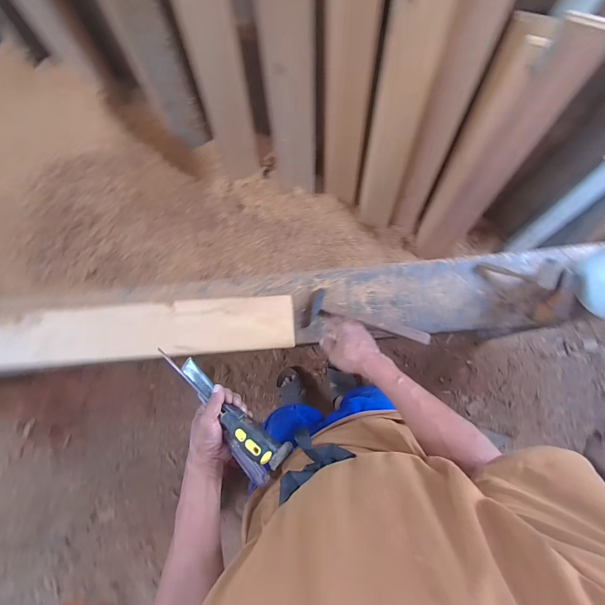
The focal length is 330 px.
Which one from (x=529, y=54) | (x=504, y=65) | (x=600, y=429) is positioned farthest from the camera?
(x=600, y=429)

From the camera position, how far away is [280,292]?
0.813 m

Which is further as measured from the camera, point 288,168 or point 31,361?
point 288,168

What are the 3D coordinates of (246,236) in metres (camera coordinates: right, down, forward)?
(-0.181, -0.220, 1.083)

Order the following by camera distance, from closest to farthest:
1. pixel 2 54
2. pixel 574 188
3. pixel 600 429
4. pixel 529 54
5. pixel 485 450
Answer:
pixel 485 450 → pixel 529 54 → pixel 2 54 → pixel 574 188 → pixel 600 429

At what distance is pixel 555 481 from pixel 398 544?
0.595 feet

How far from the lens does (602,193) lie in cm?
94.5

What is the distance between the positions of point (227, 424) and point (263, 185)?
76.7 cm

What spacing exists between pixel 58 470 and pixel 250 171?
1371 mm

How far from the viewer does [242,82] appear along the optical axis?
29.84 inches

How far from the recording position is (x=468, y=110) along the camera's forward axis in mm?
818

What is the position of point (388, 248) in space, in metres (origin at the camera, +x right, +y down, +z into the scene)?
(0.335, -0.213, 1.259)

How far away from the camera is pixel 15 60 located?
0.874 metres

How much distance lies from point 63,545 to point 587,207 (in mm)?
2191

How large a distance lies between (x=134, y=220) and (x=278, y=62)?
22.48 inches

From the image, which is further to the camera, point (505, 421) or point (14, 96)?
point (505, 421)

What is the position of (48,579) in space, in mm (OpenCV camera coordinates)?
(-924, 1003, 1309)

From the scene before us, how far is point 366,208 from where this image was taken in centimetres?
118.1

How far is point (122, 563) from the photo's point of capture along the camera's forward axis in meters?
1.295

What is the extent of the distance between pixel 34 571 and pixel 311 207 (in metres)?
1.684

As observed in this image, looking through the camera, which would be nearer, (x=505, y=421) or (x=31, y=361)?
(x=31, y=361)

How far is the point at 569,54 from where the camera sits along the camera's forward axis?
0.607 m

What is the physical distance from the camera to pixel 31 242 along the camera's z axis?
1.020m
